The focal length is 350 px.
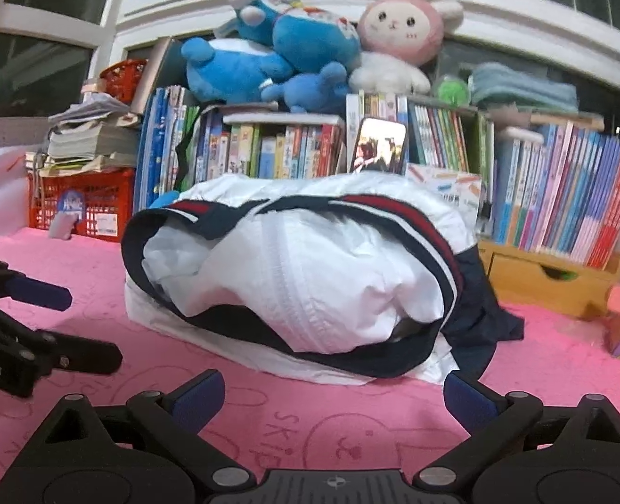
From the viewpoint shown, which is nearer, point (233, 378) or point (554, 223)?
point (233, 378)

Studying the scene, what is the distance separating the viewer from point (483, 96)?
498 mm

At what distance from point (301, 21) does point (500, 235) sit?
455mm

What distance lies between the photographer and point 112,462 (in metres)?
0.051

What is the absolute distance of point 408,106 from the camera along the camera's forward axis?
0.522 metres

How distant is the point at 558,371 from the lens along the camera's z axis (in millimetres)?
276

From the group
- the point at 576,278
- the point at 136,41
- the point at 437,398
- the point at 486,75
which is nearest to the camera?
the point at 437,398

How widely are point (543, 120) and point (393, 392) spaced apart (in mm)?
475

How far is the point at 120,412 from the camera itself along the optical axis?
0.256 ft

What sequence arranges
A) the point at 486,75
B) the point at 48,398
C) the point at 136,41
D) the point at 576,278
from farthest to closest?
the point at 136,41 > the point at 486,75 > the point at 576,278 > the point at 48,398

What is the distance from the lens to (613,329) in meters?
0.332

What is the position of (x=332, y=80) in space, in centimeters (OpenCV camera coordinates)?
(3.2, -27.3, 51.3)

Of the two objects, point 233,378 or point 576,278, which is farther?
point 576,278

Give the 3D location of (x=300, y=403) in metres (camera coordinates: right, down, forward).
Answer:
(-0.007, 0.102, 0.224)

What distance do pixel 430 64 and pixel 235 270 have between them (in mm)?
569

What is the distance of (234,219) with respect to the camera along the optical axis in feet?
0.995

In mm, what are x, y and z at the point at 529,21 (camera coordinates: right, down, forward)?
(428, -491, 502)

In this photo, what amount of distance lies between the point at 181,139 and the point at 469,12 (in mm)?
606

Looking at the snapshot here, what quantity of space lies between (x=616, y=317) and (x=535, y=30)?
580mm

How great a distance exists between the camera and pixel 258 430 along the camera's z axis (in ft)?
0.634

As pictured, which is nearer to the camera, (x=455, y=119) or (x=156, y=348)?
(x=156, y=348)

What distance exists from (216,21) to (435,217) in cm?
75.9

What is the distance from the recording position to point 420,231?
22.2cm
